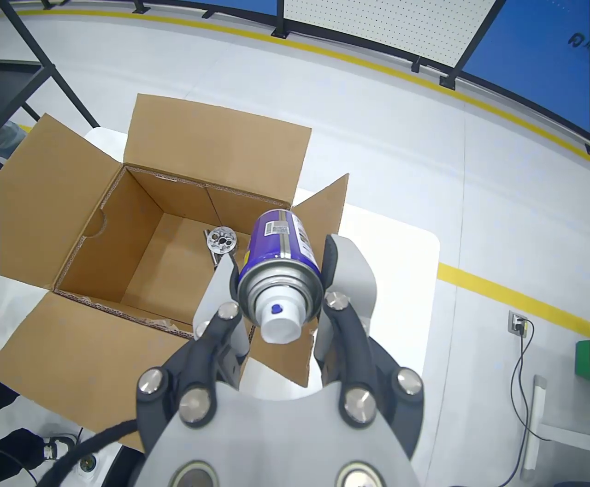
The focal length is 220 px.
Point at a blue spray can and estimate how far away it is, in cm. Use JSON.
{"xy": [280, 250], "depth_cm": 10.7}
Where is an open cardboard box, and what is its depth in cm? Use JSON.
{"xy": [46, 194], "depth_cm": 30.7}
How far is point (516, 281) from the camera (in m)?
1.20
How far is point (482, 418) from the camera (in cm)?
93.3
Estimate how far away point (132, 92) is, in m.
1.52
